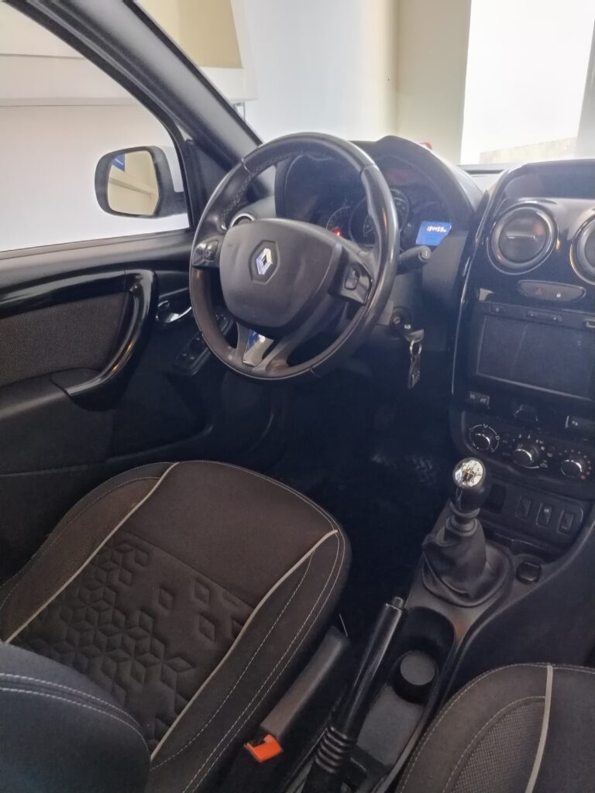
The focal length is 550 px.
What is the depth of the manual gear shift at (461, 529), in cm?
77.7
